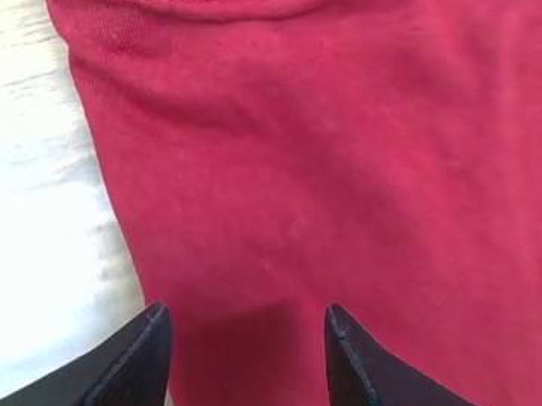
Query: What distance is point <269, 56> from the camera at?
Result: 16.7cm
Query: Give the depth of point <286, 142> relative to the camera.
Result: 16.9cm
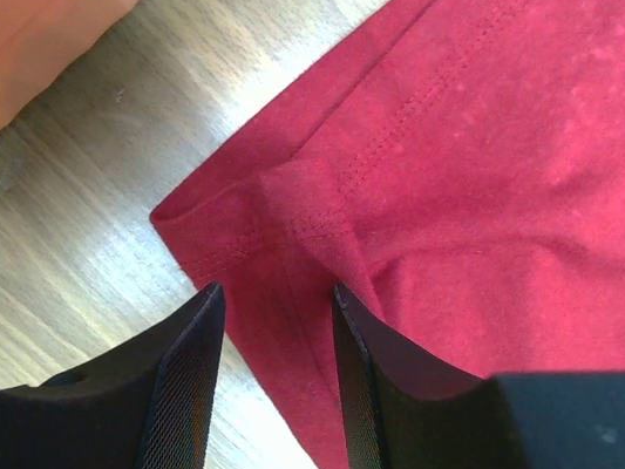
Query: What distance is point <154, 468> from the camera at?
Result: 7.2cm
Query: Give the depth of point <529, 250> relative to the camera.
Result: 17.9cm
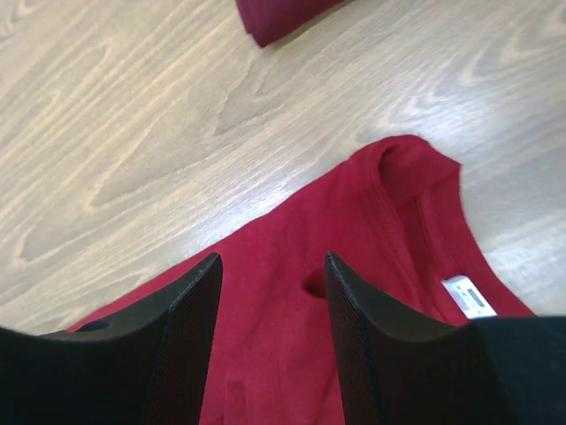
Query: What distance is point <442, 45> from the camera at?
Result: 19.5cm
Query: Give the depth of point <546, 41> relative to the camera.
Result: 18.0cm
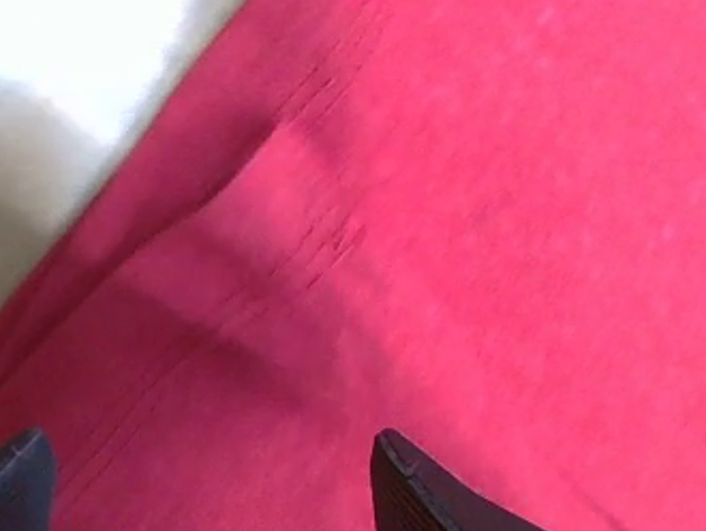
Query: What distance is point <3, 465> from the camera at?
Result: 11.7cm
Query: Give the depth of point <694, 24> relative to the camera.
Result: 20.5cm
